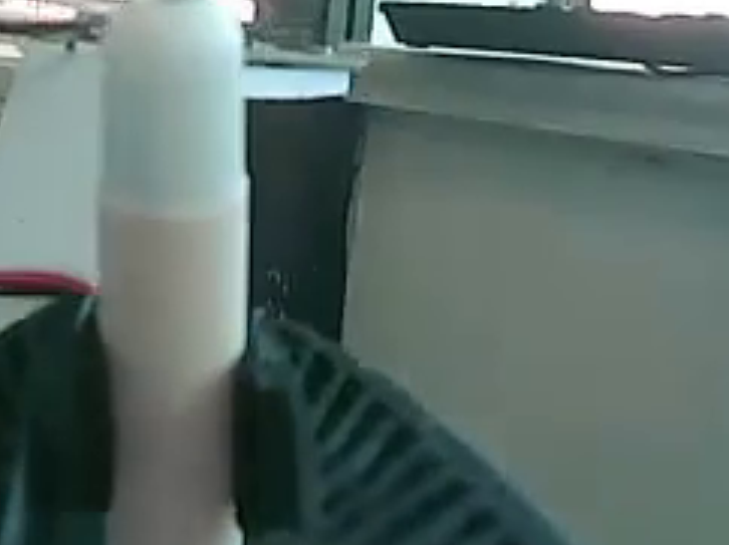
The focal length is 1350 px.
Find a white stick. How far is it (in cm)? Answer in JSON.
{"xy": [173, 242], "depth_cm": 11.2}
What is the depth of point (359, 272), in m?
0.718
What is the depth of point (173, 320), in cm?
11.4
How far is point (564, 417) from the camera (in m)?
0.604
